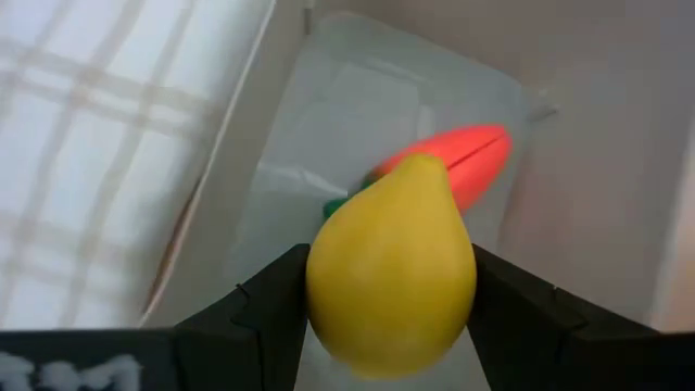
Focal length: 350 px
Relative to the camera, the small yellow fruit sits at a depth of 72 millimeters.
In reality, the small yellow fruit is 40 millimeters wide.
